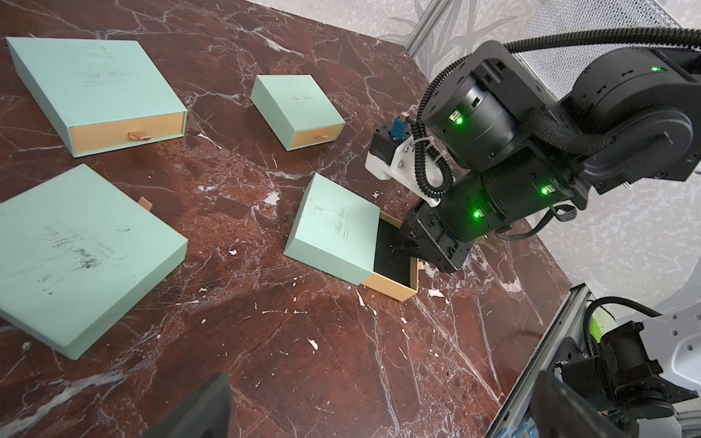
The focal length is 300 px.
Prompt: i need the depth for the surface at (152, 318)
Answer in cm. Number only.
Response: 25.0

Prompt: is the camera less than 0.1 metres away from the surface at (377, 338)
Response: No.

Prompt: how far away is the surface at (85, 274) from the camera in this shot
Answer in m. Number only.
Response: 0.216

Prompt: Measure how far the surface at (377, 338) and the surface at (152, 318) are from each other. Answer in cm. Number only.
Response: 20.5

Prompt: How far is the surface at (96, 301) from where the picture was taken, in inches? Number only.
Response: 8.3

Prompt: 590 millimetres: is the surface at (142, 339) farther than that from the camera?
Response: No.

